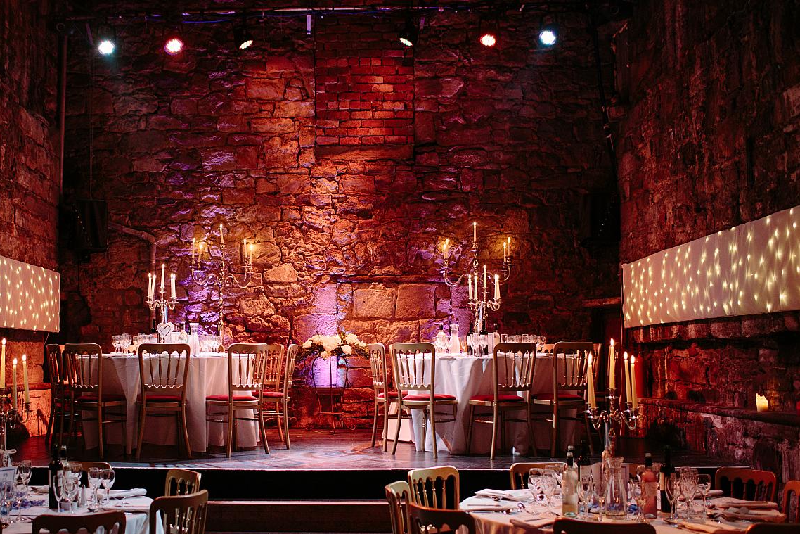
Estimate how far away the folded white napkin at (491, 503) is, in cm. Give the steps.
Opposite edges: (460, 504), (515, 504)
Physical size ~ 26.9 cm
Apparent size = 515 - 460 = 55 px
Focal length ~ 820 px
Distance from the camera = focal length * physical size / apparent size = 820 * 26.9 / 55 = 401.1 cm
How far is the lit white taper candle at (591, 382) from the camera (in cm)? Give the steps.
Opposite edges: (588, 355), (592, 410)
Physical size ~ 26.3 cm
Apparent size = sqrt((592 - 588)**2 + (410 - 355)**2) = 55 px
Distance from the camera = focal length * physical size / apparent size = 820 * 26.3 / 55 = 392.1 cm
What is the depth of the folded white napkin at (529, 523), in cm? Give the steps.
Opposite edges: (509, 522), (553, 523)
Physical size ~ 19.1 cm
Apparent size = sqrt((553 - 509)**2 + (523 - 522)**2) = 44 px
Distance from the camera = focal length * physical size / apparent size = 820 * 19.1 / 44 = 356.0 cm
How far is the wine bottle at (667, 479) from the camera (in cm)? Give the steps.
Opposite edges: (667, 445), (667, 512)
Physical size ~ 31.1 cm
Apparent size = 512 - 445 = 67 px
Distance from the camera = focal length * physical size / apparent size = 820 * 31.1 / 67 = 380.6 cm
